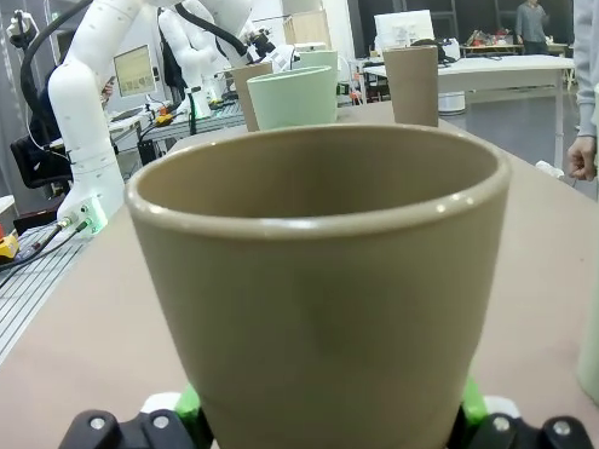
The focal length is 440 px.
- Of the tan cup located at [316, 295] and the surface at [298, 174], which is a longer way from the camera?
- the surface at [298, 174]
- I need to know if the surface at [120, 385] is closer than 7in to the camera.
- no
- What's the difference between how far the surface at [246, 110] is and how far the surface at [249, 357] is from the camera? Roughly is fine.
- about 33in
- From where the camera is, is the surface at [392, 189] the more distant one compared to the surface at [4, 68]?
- no
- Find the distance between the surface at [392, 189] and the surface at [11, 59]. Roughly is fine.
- about 216in
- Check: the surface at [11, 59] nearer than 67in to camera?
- no
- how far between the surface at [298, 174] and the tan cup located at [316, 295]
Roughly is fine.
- about 3in
